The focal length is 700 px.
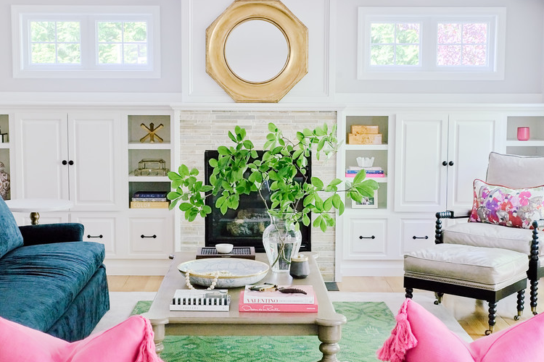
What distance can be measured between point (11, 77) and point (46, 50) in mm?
367

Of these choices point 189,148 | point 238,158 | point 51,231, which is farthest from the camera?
point 189,148

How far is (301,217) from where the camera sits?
335 centimetres

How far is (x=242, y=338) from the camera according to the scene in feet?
13.0

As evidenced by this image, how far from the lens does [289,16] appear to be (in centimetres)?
535

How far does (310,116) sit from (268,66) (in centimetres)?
51

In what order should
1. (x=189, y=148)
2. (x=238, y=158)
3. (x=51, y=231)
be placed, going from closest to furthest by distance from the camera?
(x=238, y=158) → (x=51, y=231) → (x=189, y=148)

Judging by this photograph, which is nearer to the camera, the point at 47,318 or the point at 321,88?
the point at 47,318

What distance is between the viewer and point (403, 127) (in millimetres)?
5429

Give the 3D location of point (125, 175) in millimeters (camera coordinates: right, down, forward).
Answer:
(-1151, -43, 5478)

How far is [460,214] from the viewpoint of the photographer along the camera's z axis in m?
4.94

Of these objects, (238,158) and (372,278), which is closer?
(238,158)

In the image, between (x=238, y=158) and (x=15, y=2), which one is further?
(x=15, y=2)

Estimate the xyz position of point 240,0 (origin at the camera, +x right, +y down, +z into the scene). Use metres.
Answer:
(-0.24, -1.39, 5.33)

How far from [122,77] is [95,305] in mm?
2314

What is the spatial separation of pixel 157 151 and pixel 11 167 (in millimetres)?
1167

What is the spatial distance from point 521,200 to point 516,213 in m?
0.09

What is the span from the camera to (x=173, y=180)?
292 cm

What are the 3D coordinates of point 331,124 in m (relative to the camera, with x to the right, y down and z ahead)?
(0.45, -0.43, 5.35)

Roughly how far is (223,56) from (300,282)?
8.21ft

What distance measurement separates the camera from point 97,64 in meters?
5.85

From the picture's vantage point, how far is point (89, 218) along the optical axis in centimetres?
555

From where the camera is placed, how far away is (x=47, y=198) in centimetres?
548
